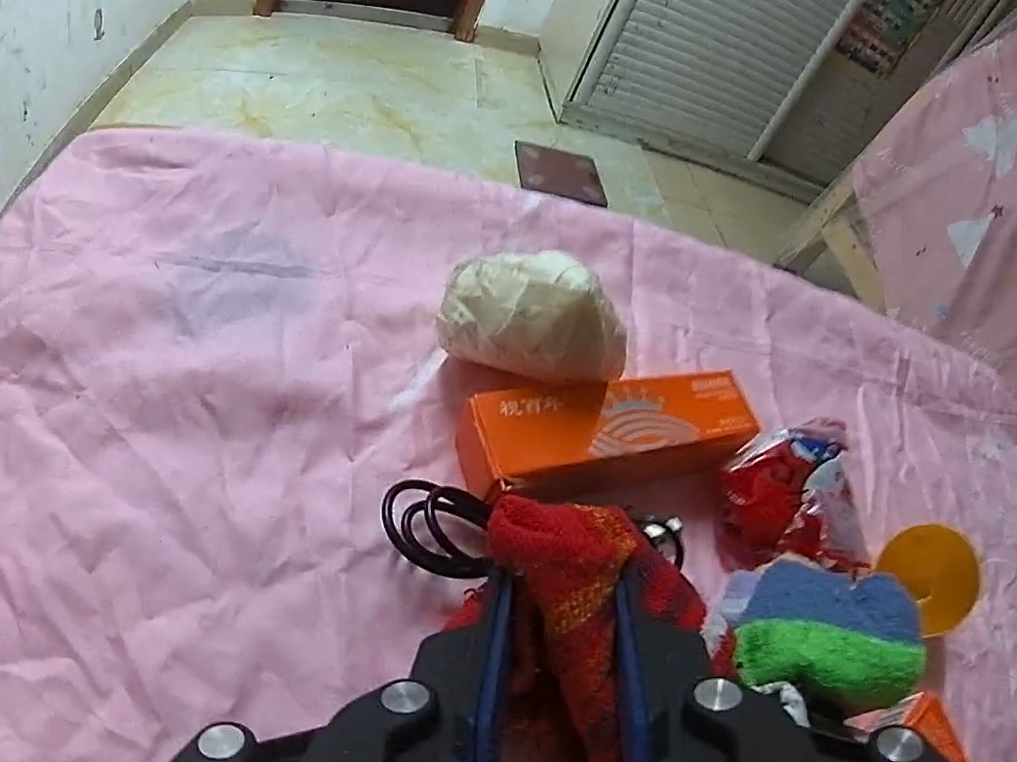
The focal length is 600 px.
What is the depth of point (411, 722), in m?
0.07
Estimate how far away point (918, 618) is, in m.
0.13
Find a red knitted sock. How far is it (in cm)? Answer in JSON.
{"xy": [569, 552], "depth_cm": 10.8}
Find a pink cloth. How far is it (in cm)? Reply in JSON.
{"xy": [109, 535], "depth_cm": 11.6}
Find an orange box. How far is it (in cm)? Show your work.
Location: (548, 442)
Edges: (603, 384), (611, 484)
Apparent size = √((611 - 603)² + (484 - 384)²) = 100 px
Real size ≈ 2.8 cm
Distance = focal length × real size / apparent size = 600 × 2.8 / 100 = 16.8 cm
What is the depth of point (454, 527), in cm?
15.1
